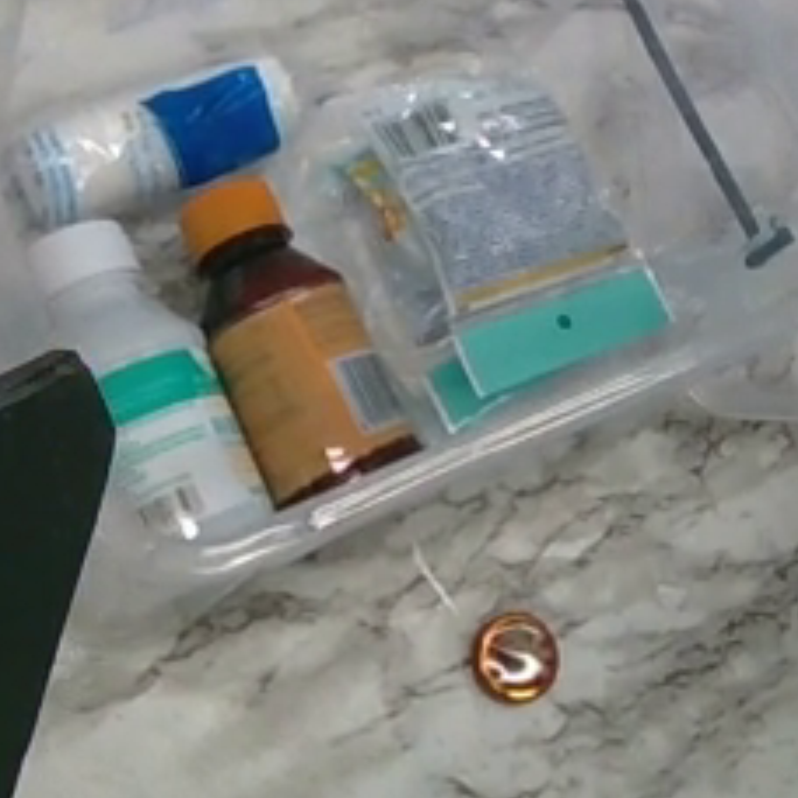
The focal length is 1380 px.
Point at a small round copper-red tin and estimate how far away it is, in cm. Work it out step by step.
Position in the image: (516, 659)
Opposite edges: (514, 610), (514, 705)
Span in the image = 705 − 610 = 95 px
Physical span ≈ 2.7 cm
Distance from the camera = focal length × physical span ÷ span in the image = 1380 × 2.7 ÷ 95 = 39.2 cm
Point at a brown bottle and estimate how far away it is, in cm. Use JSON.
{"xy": [299, 365], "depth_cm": 37.0}
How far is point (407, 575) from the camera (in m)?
0.404
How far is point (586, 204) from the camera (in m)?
0.432
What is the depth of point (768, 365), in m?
0.489
